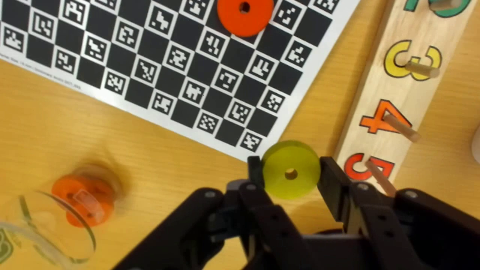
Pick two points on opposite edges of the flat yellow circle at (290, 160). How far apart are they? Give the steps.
Actual size: about 3.7 cm
Edge pixels: (288, 140), (294, 198)
Size in the image = sqrt((294 - 288)^2 + (198 - 140)^2) = 58 px
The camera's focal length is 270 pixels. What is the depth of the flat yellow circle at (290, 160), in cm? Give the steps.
Depth = focal length * actual size / size in the image = 270 * 3.7 / 58 = 17.2 cm
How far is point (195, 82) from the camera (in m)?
0.215
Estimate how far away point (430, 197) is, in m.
0.118
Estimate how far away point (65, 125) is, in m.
0.243
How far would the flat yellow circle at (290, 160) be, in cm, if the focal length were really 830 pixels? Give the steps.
Depth = focal length * actual size / size in the image = 830 * 3.7 / 58 = 52.9 cm
